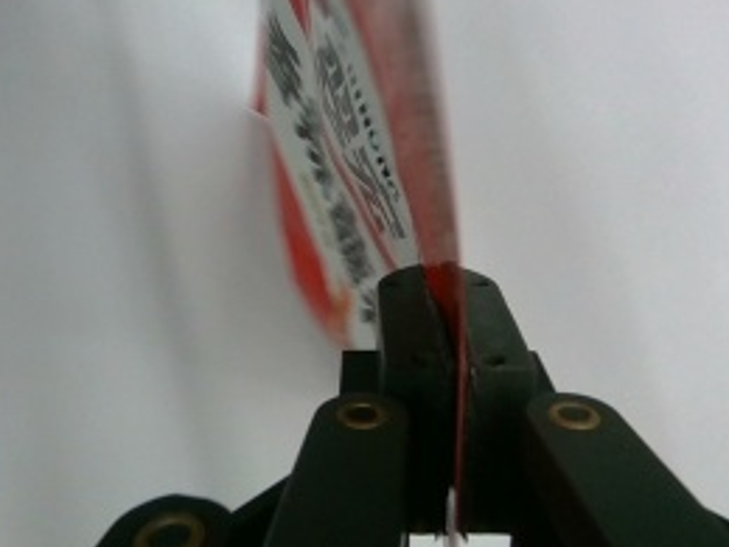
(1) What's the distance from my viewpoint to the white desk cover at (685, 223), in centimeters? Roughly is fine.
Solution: 31 centimeters.
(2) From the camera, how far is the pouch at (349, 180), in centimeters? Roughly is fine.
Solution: 16 centimeters.
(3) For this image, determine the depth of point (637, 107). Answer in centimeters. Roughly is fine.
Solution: 32 centimeters.
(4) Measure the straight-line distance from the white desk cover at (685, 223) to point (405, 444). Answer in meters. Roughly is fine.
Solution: 0.30 meters.
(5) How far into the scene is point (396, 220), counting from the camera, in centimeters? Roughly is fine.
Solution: 13 centimeters.
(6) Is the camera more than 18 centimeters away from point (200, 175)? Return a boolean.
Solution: True
